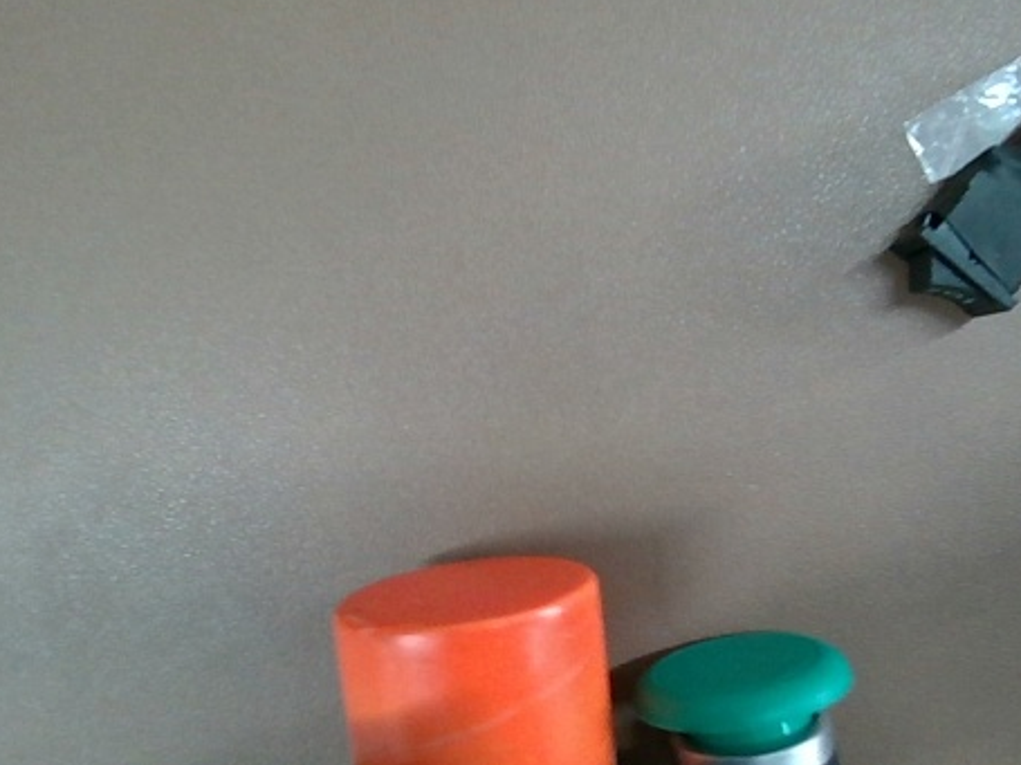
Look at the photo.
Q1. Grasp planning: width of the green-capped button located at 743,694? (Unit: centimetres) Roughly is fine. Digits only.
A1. 4

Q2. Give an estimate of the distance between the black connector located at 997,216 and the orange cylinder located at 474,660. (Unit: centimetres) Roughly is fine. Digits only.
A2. 11

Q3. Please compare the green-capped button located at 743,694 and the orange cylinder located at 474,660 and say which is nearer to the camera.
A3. orange cylinder

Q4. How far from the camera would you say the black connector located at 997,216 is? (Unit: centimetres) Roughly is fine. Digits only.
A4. 15

